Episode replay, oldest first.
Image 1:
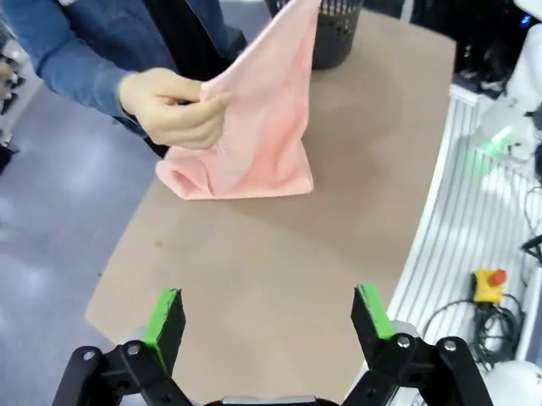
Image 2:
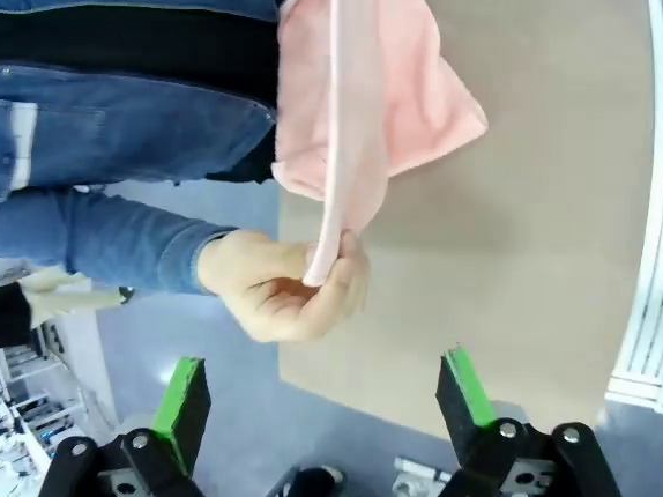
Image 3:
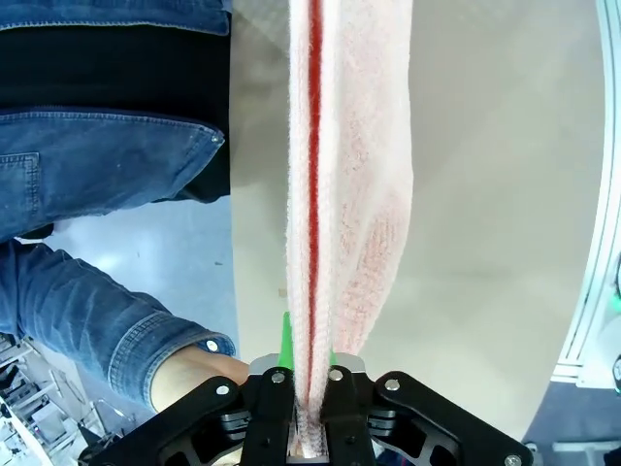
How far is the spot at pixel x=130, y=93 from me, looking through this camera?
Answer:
38.2 centimeters
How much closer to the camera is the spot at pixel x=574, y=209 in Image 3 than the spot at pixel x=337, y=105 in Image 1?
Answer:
31.8 centimeters
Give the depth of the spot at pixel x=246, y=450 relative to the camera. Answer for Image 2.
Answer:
242.5 centimeters
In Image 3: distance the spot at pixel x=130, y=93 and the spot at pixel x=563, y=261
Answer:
64.4 centimeters
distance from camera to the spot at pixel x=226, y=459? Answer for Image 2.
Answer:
258.1 centimeters
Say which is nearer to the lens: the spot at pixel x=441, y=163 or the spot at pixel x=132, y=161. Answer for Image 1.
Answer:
the spot at pixel x=441, y=163
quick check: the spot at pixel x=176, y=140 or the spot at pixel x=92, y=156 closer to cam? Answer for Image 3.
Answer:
the spot at pixel x=92, y=156
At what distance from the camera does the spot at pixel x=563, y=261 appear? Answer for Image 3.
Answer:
42.7 centimeters
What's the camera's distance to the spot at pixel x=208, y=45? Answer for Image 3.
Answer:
47.6 centimeters
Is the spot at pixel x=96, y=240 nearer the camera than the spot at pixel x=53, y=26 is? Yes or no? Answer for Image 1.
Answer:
no
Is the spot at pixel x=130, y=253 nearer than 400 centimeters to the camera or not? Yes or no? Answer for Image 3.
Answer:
yes
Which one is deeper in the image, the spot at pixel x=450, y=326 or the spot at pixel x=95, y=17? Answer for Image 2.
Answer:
the spot at pixel x=450, y=326
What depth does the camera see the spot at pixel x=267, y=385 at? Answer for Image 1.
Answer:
52.6 centimeters
